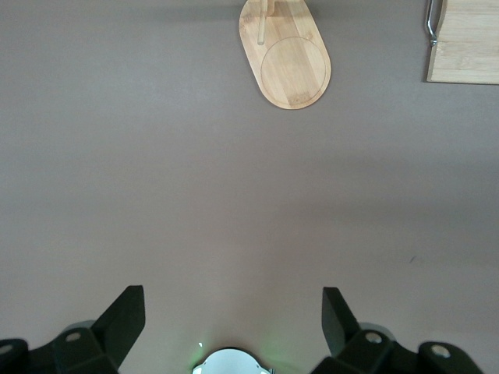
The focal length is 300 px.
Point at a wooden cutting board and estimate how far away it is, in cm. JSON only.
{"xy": [290, 65], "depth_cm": 55.7}
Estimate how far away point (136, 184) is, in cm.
63.4
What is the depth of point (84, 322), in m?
0.718
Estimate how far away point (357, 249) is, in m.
0.641
